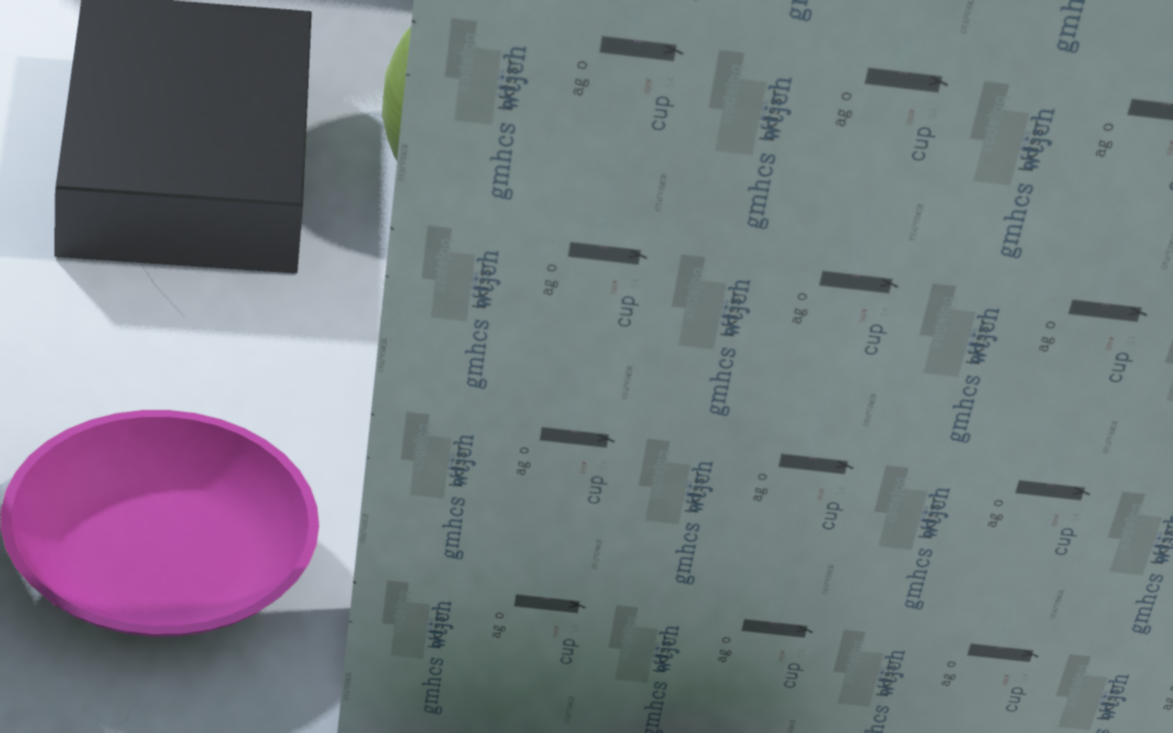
Find the distance between the box at (185, 136) and the camera. I need it in centimeters.
=> ~98.5 centimetres.
Need to know how much deeper the bowl at (159, 522) is than the point at (487, 71). I need it in centimeters.
=> ~20.0 centimetres.
Taking depth into account, what's the distance between the bowl at (159, 522) and the box at (185, 136)? I need it in centimeters.
=> ~14.6 centimetres.
Tell me if the point at (79, 196) is nearer to the camera than 200 centimetres. True or false?
=> True.
I want the depth gap: how far behind the point at (433, 141) is the point at (461, 715)? I need it in centimeters.
=> ~12.6 centimetres.
Distance from camera: which is greater, the point at (1079, 196) or the point at (64, 707)?
=> The point at (64, 707).
From the camera, how far is the point at (647, 699)? I need it in centimeters.
=> ~82.8 centimetres.
